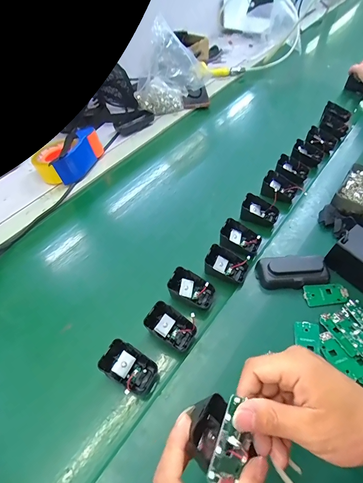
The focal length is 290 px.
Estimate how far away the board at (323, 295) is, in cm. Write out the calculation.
Endpoints: (303, 296), (348, 293)
True span ≈ 6.9 cm
Span in pixels = √((348 - 303)² + (296 - 293)²) = 45 px
Depth = focal length · true span / span in pixels = 290 · 6.9 / 45 = 44.5 cm
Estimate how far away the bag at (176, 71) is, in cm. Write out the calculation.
Endpoints: (160, 14), (160, 115)
True span ≈ 27.1 cm
Span in pixels = 115 - 14 = 101 px
Depth = focal length · true span / span in pixels = 290 · 27.1 / 101 = 77.8 cm
